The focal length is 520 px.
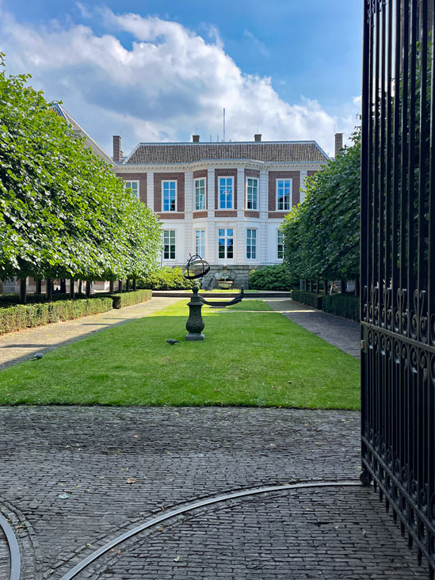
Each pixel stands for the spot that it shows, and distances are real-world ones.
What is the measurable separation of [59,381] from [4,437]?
9.18ft

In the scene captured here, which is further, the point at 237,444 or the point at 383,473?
the point at 237,444

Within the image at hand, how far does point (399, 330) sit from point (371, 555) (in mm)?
1315

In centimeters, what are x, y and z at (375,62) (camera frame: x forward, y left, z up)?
(393, -118, 170)

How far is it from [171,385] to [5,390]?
2.41 m

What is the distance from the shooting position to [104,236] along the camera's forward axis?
1966 cm

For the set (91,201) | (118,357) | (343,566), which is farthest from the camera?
(91,201)

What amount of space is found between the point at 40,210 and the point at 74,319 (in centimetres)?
715

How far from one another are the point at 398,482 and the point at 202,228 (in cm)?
4282

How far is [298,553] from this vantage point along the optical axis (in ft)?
10.1

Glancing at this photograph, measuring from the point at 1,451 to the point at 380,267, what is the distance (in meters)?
3.81

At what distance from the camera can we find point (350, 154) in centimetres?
1570

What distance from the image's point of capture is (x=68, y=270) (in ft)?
51.4

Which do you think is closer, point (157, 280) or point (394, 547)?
point (394, 547)

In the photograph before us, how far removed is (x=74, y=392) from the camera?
7441 mm

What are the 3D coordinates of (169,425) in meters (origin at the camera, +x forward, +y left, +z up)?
(5.91, 0.55, -1.52)

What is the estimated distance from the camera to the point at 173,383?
808 cm

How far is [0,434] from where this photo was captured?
18.0ft

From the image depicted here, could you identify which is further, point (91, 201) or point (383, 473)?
point (91, 201)

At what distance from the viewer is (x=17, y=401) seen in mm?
6896

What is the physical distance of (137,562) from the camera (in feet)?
9.72

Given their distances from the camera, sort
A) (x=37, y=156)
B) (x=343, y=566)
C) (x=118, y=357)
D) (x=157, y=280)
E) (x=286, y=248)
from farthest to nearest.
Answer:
(x=157, y=280) > (x=286, y=248) > (x=37, y=156) > (x=118, y=357) > (x=343, y=566)

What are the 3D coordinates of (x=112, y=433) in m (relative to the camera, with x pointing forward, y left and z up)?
(5.61, 1.13, -1.54)
